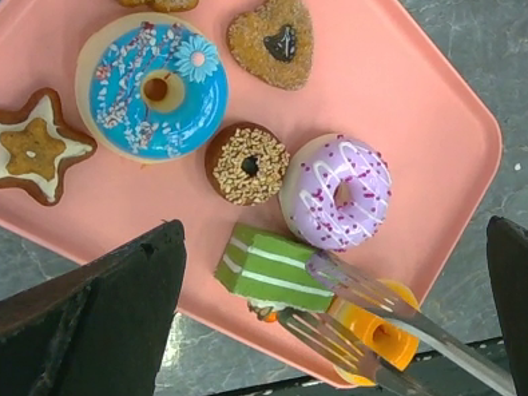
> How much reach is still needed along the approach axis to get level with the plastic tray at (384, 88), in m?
about 0.177m
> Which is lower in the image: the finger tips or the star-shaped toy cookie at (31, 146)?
the finger tips
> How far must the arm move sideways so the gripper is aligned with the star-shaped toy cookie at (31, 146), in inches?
left by 5.2in
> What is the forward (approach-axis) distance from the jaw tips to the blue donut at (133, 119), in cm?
about 8.2cm
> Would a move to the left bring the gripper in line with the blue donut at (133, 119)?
yes
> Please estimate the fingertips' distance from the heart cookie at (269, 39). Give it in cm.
about 16.2cm
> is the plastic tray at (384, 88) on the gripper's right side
yes
